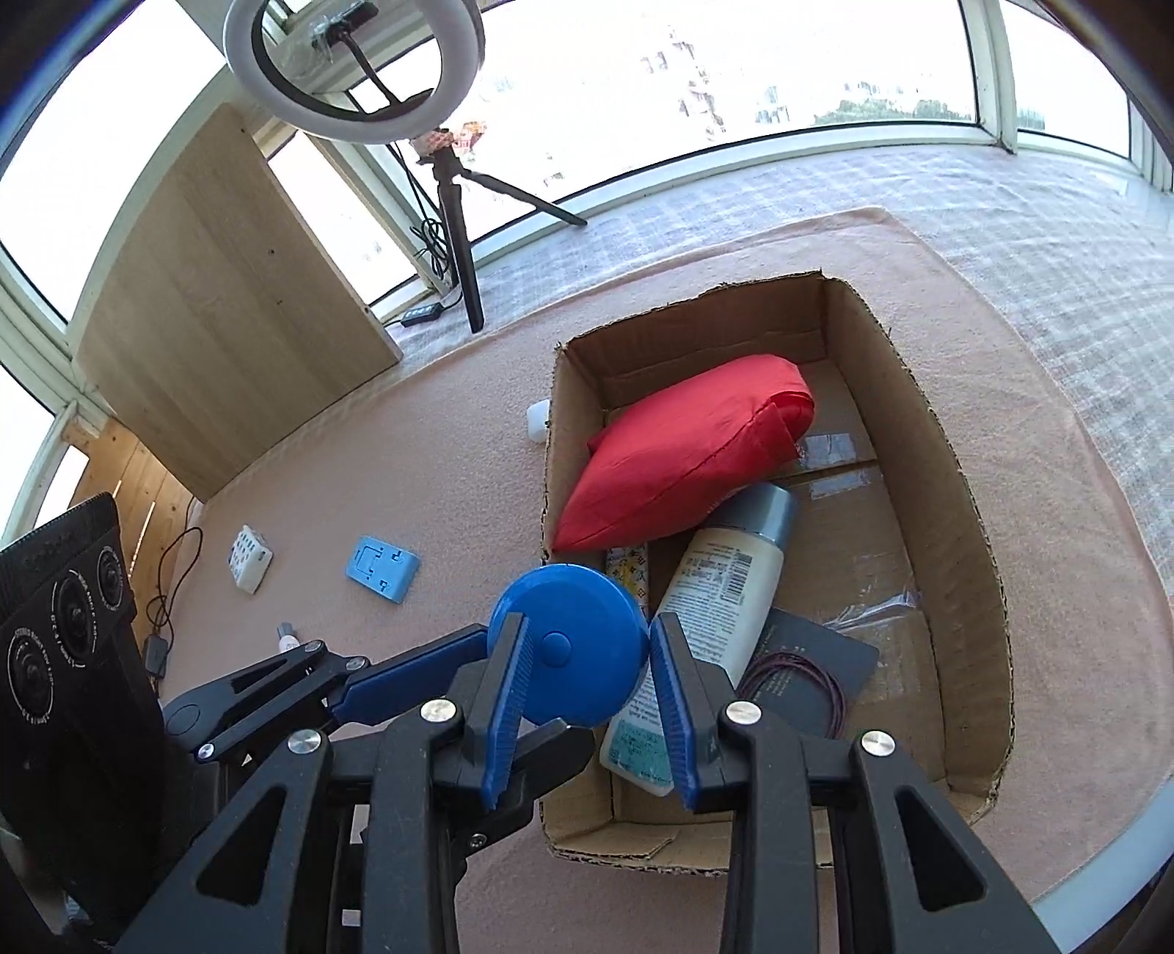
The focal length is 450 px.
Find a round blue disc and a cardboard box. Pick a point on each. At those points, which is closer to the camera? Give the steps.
Round blue disc: at (588, 630), depth ≈ 11.3 cm
Cardboard box: at (890, 561), depth ≈ 17.6 cm
Compare the depths: 11.3 < 17.6
Closer to the camera: round blue disc
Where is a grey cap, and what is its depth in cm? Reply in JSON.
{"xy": [760, 508], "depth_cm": 18.7}
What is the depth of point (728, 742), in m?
0.071
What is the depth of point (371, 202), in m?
0.377
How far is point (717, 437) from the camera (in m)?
0.169
